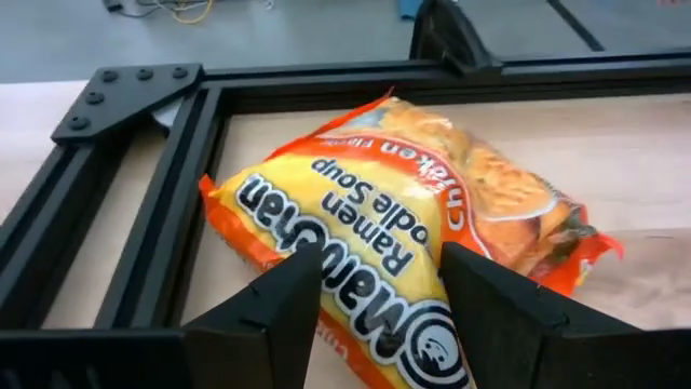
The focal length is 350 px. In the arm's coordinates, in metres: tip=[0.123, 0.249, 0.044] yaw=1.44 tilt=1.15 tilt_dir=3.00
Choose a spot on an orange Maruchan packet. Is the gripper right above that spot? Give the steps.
Orange Maruchan packet: at (400, 205)
Going straight down, the gripper lands at: (380, 257)
Error right in the picture ≈ 0.007 m
Error up in the picture ≈ 0.017 m
Picture right, in the arm's axes = (cos(yaw), sin(yaw)) = (cos(1.44), sin(1.44)) = (0.130, 0.991)
Picture up, in the arm's axes = (-sin(yaw), cos(yaw)) = (-0.991, 0.130)
Move = error right * picture right + error up * picture up = 0.007 * (0.130, 0.991) + 0.017 * (-0.991, 0.130) = (-0.016, 0.009) m
Target = tip + move = (0.123, 0.249) + (-0.016, 0.009) = (0.107, 0.258) m
Distance to move = sqrt((-0.016)^2 + 0.009^2) = 0.018 m
Lined up (within 0.02 m)? 0.018 < 0.02, so yes
